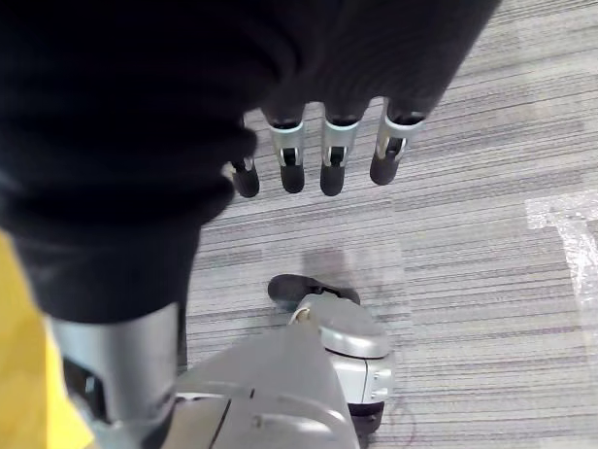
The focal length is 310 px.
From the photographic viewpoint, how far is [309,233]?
630 millimetres

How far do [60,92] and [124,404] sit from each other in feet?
0.18

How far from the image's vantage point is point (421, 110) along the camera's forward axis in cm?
10.8

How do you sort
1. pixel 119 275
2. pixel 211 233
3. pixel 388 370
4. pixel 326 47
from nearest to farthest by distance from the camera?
pixel 119 275, pixel 326 47, pixel 388 370, pixel 211 233

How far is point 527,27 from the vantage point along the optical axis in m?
0.61

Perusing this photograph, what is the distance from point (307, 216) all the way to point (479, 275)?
33.2 cm

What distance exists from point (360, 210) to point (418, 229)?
0.374 feet

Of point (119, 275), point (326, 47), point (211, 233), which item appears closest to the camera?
point (119, 275)

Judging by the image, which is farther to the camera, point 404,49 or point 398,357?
point 398,357

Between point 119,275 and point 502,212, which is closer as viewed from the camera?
point 119,275

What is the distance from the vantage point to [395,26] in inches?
2.61

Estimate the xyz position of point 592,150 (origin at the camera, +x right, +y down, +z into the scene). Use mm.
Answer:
(508, -128, 553)

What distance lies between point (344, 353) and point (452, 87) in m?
0.57

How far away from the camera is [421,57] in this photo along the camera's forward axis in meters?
0.08

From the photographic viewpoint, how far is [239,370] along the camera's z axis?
168 mm

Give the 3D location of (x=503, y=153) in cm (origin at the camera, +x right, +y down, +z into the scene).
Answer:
(37.2, -12.9, 58.3)

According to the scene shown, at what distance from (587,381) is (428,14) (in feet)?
2.29

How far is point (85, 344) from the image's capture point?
0.159ft

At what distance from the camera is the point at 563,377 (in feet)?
1.69

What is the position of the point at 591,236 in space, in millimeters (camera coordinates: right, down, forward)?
(494, 21, 535)

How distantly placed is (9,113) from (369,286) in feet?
1.96

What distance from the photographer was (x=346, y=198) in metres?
0.63

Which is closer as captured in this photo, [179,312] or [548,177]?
[179,312]
